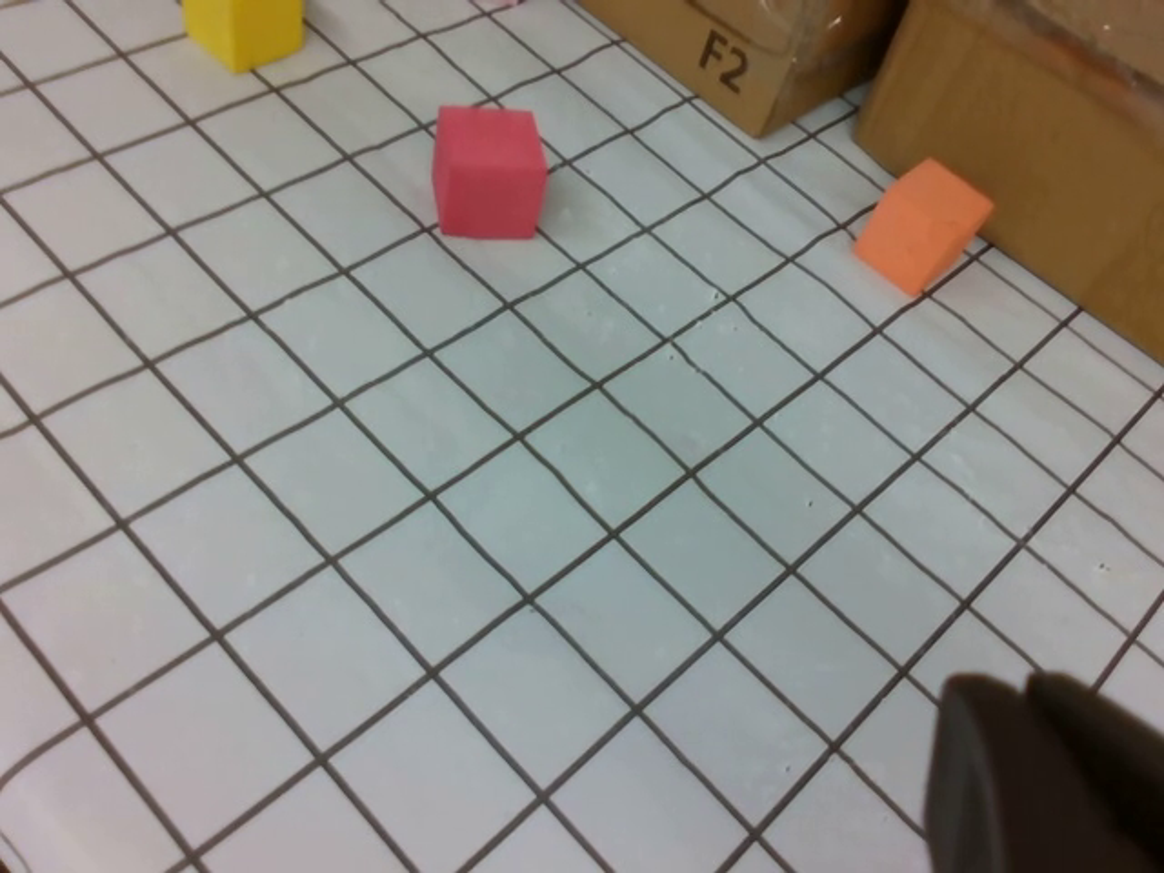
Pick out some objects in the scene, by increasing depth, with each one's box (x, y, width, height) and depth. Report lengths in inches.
1. red cube: [433, 107, 114, 131], 15.7 in
2. brown cardboard box: [857, 0, 307, 362], 17.3 in
3. orange cube: [855, 158, 140, 138], 17.4 in
4. brown cardboard box: [578, 0, 328, 136], 18.8 in

